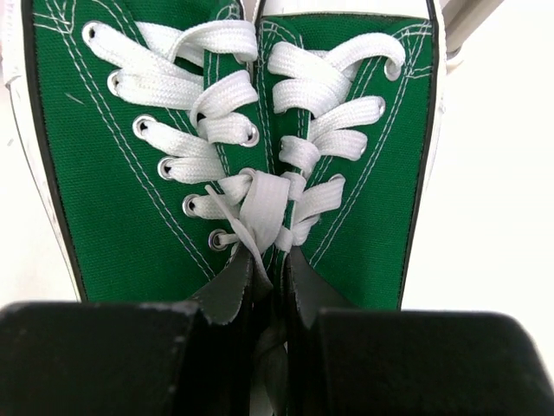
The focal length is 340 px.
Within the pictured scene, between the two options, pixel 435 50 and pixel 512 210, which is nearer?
pixel 435 50

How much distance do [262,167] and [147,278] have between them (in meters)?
0.060

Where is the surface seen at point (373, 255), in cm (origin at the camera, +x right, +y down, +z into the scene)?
(3.9, 1.9, 13.9)

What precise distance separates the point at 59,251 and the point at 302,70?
0.244 metres

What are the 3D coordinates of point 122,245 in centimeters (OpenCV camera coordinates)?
(-5.7, 1.4, 12.3)

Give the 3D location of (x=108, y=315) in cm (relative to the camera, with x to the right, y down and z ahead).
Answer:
(-1.7, 1.1, 3.3)

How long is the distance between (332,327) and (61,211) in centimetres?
11.7

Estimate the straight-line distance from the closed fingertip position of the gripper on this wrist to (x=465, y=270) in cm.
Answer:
21.0

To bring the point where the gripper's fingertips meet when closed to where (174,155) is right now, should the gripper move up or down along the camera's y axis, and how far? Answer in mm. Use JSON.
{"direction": "up", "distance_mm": 37}

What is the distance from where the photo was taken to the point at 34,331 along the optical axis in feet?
0.107

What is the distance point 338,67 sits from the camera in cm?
13.0

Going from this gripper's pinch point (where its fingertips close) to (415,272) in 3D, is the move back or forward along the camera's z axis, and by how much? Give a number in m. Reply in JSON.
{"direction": "forward", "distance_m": 0.130}

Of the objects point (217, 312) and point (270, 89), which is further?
point (270, 89)

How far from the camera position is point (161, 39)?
12.0 centimetres

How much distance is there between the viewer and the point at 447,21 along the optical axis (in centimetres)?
21.2

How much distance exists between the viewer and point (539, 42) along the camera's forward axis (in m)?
0.315

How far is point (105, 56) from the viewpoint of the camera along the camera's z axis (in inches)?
4.50

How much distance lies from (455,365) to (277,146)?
0.354 feet

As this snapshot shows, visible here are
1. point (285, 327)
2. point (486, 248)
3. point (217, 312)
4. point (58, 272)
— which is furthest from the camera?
point (486, 248)

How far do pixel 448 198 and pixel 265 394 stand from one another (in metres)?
0.245

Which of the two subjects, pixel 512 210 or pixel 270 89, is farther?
pixel 512 210

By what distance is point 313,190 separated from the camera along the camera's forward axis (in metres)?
0.129

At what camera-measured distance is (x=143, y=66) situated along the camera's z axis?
11.6cm

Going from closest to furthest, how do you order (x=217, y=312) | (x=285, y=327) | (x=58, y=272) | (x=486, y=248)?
(x=217, y=312) → (x=285, y=327) → (x=58, y=272) → (x=486, y=248)

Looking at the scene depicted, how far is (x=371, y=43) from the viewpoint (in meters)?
0.127

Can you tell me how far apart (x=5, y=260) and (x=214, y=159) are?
23.8 centimetres

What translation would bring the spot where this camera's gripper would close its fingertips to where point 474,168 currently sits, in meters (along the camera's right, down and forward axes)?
(0.175, -0.052, 0.145)
